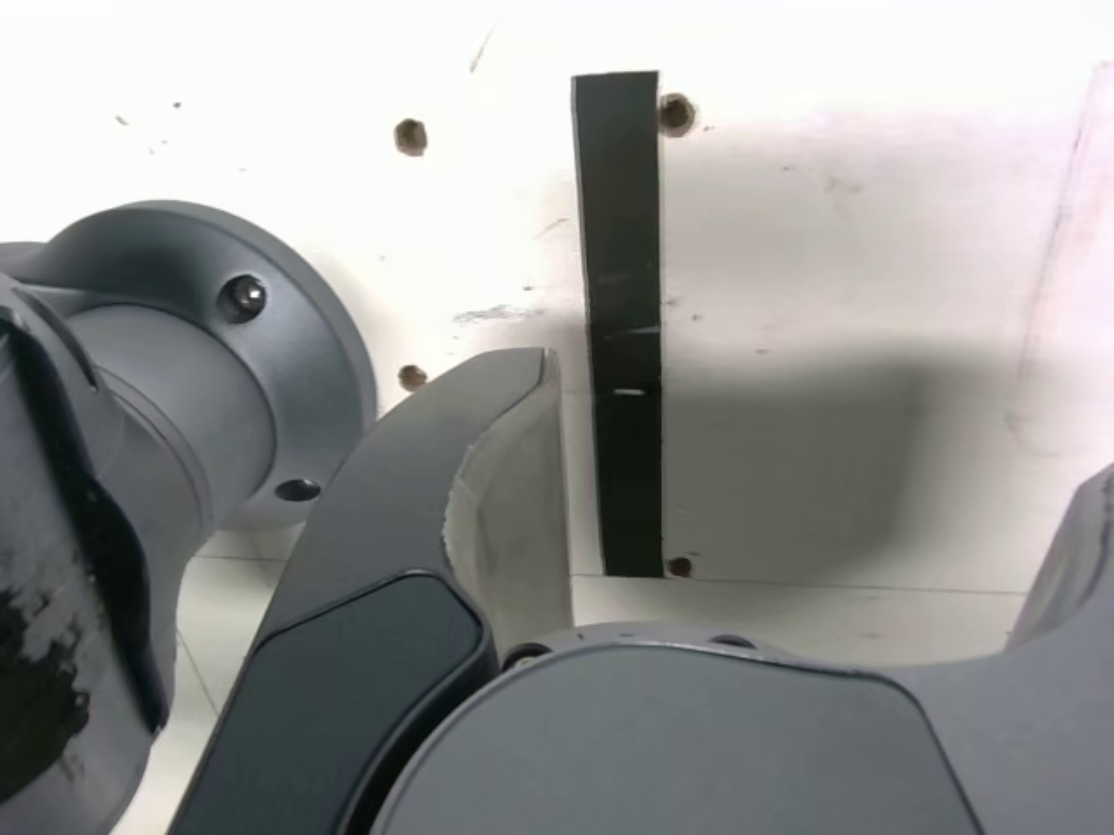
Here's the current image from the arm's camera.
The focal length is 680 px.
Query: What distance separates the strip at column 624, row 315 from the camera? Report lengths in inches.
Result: approximately 7.2in
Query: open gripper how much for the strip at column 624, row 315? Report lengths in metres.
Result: approximately 0.019m
